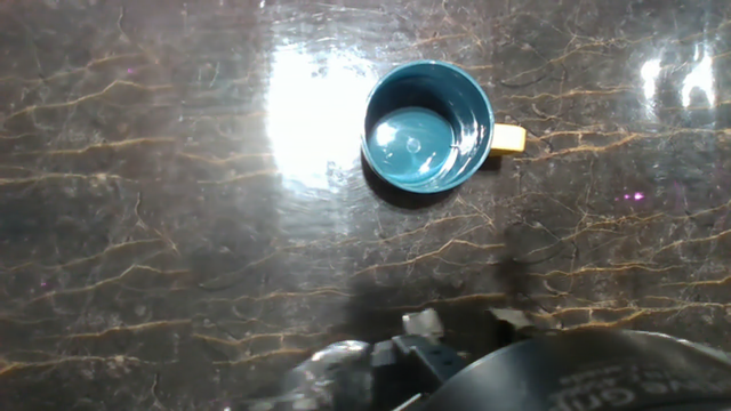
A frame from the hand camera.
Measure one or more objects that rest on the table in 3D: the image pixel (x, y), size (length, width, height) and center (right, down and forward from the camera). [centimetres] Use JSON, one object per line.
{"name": "teal mug", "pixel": [430, 126], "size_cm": [9.9, 7.8, 10.1], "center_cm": [4.4, -4.9, 37.3]}

